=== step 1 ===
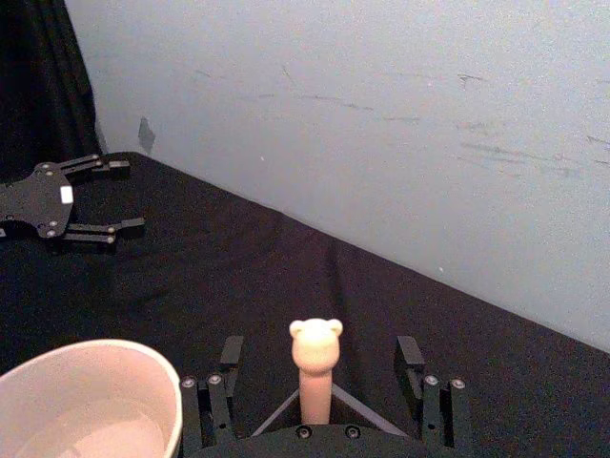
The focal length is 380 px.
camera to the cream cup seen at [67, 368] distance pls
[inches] roughly 10.0 inches
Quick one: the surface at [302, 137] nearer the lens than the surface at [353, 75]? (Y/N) N
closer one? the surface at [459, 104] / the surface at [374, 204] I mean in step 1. the surface at [459, 104]
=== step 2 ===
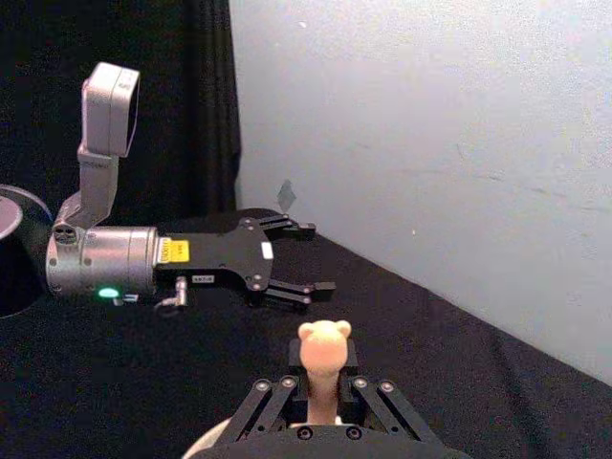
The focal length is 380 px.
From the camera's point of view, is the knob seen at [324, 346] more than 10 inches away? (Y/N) N
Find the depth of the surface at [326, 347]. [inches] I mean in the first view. roughly 5.4 inches
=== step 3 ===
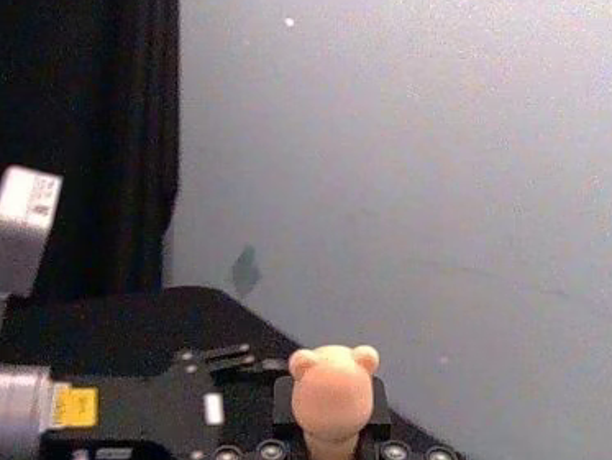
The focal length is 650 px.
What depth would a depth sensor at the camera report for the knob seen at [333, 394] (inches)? roughly 5.4 inches
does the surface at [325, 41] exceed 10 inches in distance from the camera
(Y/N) Y
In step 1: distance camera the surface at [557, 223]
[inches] roughly 13.2 inches
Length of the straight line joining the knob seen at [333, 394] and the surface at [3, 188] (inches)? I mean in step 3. roughly 7.5 inches
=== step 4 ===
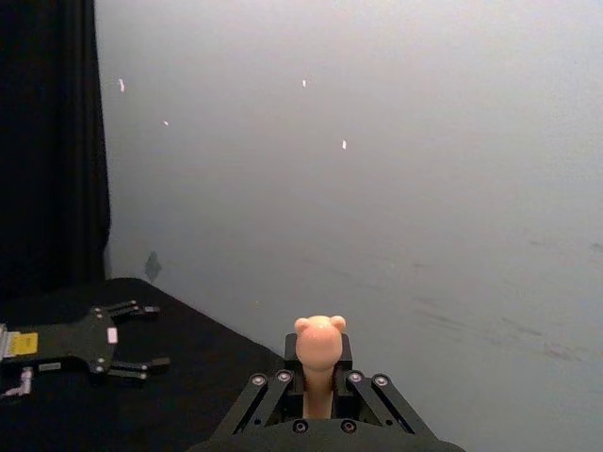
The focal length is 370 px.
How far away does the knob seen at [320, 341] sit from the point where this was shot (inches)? roughly 5.4 inches
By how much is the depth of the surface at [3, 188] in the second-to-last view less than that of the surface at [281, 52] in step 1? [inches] 7.6 inches
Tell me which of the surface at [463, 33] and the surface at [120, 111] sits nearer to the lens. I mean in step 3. the surface at [463, 33]
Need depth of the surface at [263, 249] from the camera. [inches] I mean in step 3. roughly 32.7 inches
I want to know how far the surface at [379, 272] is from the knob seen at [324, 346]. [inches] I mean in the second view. roughly 18.2 inches
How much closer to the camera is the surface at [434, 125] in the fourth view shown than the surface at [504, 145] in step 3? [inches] 4.0 inches
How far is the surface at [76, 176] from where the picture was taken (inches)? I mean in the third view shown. roughly 37.7 inches
